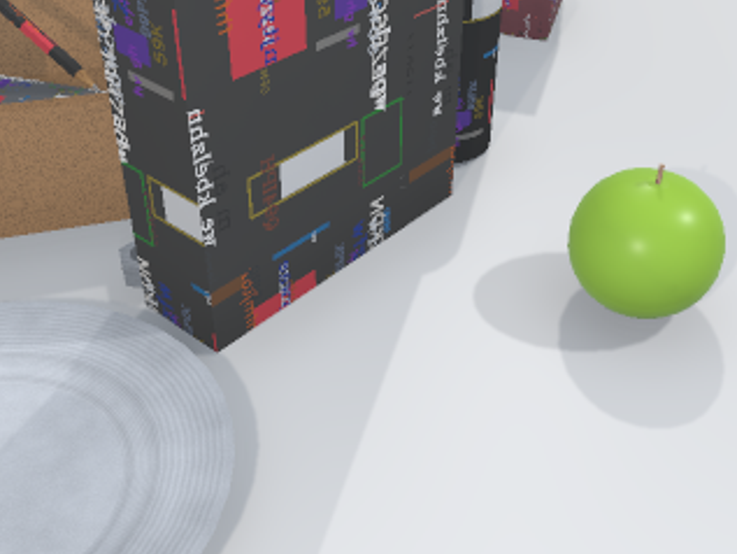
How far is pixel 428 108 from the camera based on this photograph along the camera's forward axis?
511 millimetres

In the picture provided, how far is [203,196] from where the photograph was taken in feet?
1.35

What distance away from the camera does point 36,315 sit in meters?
0.47

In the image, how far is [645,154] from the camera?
0.61 meters

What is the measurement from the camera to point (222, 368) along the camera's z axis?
1.497ft

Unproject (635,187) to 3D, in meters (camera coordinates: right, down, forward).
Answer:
(0.129, -0.043, 0.450)

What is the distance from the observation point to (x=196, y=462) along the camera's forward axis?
15.61 inches

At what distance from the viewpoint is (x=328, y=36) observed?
1.398 feet

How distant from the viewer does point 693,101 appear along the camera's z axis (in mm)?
669

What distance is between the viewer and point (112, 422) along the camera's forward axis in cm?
42.5
